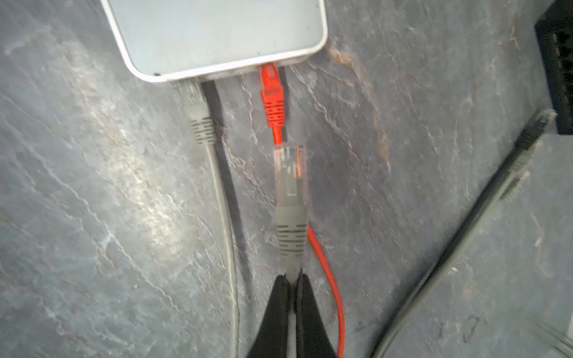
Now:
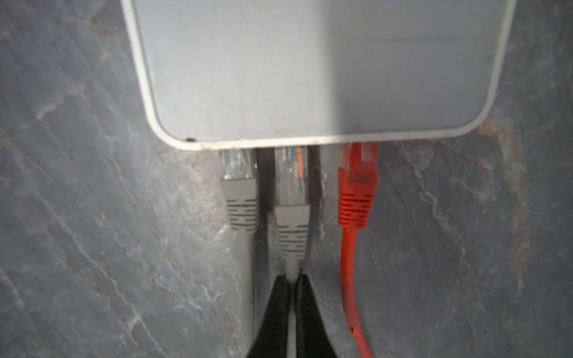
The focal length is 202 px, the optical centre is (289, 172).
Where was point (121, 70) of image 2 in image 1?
[83, 14]
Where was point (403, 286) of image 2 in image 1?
[318, 176]
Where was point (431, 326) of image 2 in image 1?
[343, 206]
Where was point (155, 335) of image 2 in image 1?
[129, 250]
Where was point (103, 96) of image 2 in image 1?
[69, 35]
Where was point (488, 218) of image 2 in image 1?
[359, 120]
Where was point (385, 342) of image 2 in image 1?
[316, 225]
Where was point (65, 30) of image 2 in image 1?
out of view
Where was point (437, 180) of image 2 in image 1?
[323, 95]
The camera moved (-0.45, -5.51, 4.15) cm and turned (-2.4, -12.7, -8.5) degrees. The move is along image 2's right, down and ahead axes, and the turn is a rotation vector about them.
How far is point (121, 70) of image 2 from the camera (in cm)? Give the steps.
Match in image 1: (83, 14)
Lens distortion: small, but non-square pixels can throw off triangulation
Estimated depth ≈ 7.3 cm
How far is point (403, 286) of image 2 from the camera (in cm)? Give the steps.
Match in image 1: (318, 176)
Lens distortion: small, but non-square pixels can throw off triangulation
Estimated depth ≈ 10.9 cm
